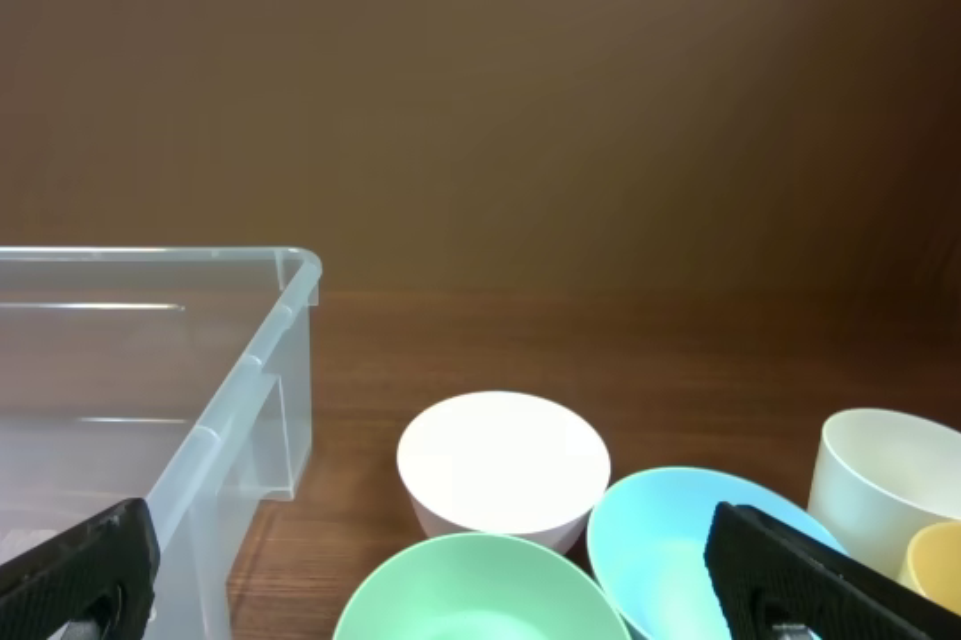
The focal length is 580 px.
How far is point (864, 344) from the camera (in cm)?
53.5
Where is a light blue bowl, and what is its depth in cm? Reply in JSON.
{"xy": [648, 530], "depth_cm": 31.6}
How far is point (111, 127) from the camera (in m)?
0.567
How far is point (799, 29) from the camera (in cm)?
52.0
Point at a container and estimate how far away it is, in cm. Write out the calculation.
Location: (474, 585)
Endpoints: (360, 586), (597, 586)
Size in the image = 597 − 360 = 237 px
Actual size ≈ 10.3 cm
Depth = focal length × actual size ÷ size in the image = 580 × 10.3 ÷ 237 = 25.2 cm
